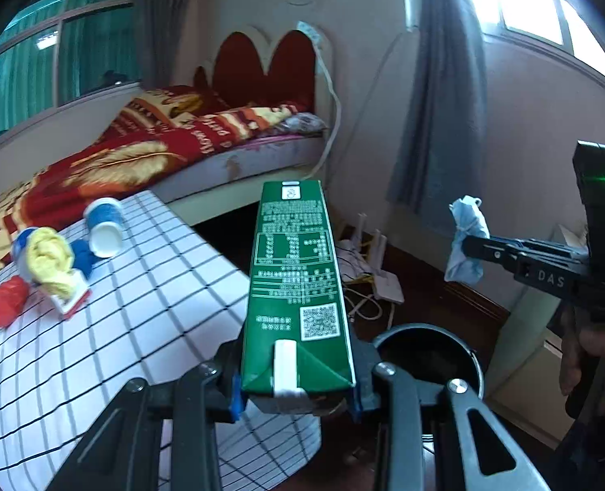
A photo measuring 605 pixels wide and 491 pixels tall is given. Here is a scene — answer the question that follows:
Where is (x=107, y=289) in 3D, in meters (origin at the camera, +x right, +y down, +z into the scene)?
(-0.234, 0.049, 0.227)

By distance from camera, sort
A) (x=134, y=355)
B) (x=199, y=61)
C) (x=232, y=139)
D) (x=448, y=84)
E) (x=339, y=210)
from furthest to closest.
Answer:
1. (x=199, y=61)
2. (x=339, y=210)
3. (x=232, y=139)
4. (x=448, y=84)
5. (x=134, y=355)

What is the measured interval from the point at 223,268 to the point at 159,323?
92 mm

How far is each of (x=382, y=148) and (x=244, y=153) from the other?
1.650ft

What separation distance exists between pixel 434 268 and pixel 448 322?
8.85 inches

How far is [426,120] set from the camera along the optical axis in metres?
0.558

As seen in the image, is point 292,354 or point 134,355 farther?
point 134,355

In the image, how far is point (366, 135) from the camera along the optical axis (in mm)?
878

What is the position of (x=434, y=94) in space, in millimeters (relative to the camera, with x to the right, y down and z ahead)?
(352, -408, 501)

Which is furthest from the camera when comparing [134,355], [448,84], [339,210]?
[339,210]

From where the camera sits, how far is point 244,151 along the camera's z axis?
725 mm

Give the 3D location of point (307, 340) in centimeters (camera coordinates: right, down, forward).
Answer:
(0.2, 3.3, 8.3)

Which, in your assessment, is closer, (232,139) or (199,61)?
(232,139)

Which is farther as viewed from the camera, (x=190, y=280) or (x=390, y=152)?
(x=390, y=152)

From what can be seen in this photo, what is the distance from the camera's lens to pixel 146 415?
49 mm

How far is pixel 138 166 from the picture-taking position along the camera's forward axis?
1.646 ft

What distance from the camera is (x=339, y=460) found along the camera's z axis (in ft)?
1.281

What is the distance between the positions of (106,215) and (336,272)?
0.348 meters

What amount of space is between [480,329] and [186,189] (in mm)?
1077

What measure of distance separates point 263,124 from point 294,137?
0.147 metres

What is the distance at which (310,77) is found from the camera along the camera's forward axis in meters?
0.851

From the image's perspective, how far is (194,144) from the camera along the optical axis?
0.601m

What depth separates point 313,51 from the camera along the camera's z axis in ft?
2.561
